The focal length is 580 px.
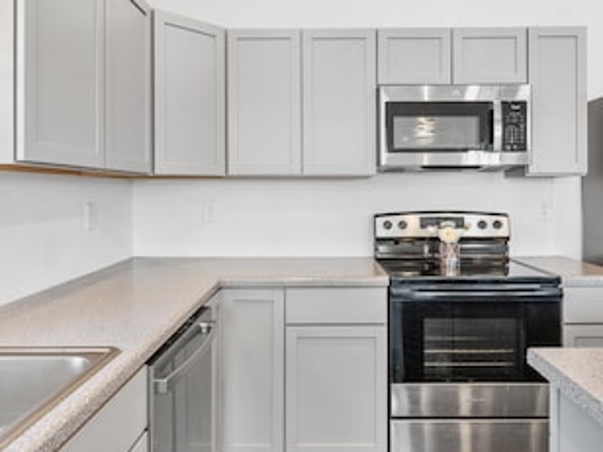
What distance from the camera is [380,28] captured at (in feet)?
9.67

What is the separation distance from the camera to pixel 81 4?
177 cm

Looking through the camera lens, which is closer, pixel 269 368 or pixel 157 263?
pixel 269 368

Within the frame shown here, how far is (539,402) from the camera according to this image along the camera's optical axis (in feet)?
8.15

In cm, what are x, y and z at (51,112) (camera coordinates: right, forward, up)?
(-68, 160, 31)

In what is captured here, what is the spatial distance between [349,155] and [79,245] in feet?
4.33

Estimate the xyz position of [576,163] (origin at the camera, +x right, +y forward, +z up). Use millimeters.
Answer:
(1372, 2835, 315)

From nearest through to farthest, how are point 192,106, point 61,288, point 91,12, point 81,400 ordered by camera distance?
point 81,400 → point 91,12 → point 61,288 → point 192,106

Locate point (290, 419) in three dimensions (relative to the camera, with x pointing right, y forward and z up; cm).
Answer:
(-4, 259, -84)

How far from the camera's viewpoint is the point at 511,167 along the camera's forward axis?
2938mm

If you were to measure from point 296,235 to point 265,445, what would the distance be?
112cm

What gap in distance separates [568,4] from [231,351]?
2568 millimetres

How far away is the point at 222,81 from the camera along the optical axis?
9.40 feet

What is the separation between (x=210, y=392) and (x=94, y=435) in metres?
1.08

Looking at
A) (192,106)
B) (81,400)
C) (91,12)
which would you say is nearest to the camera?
(81,400)

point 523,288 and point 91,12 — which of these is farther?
point 523,288

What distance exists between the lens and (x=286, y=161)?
290 cm

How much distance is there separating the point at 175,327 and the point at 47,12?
93 centimetres

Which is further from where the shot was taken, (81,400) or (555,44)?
(555,44)

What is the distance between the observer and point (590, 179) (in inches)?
119

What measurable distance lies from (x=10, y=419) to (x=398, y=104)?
2121 millimetres

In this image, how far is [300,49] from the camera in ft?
9.34

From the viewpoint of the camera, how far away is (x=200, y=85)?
2.75m
